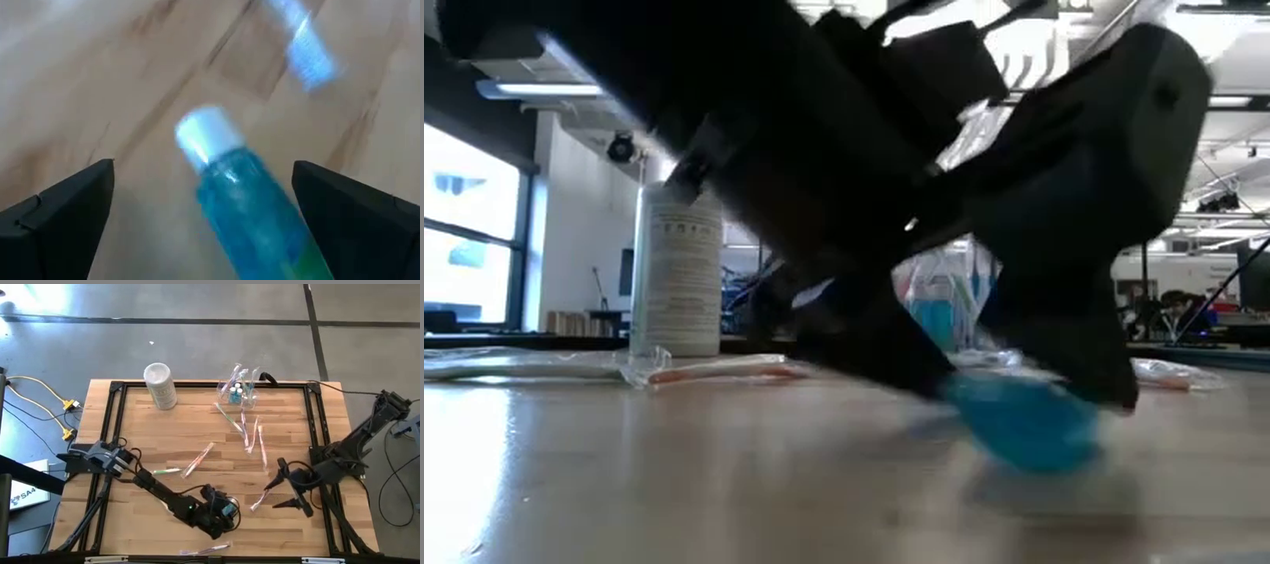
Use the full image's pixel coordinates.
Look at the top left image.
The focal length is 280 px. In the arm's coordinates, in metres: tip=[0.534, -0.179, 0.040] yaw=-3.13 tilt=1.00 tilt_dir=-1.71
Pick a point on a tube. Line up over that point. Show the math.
Tube: pixel (289, 31)
Where the gripper would land: (201, 175)
Error right in the image ~ 0.069 m
Error up in the image ~ 0.114 m
Image right, in the arm's axes = (cos(yaw), sin(yaw)) = (cos(-3.13), sin(-3.13)) = (-1.000, -0.012)
Image up, in the arm's axes = (-sin(yaw), cos(yaw)) = (0.012, -1.000)
Move = error right * image right + error up * image up = 0.069 * (-1.000, -0.012) + 0.114 * (0.012, -1.000) = (-0.068, -0.115) m
Goal = tip + move = (0.534, -0.179) + (-0.068, -0.115) = (0.466, -0.294) m
Length of the move = sqrt((-0.068)**2 + (-0.115)**2) = 0.134 m
Lined up to begin with (within 0.02 m)? 0.134 >= 0.02, so no
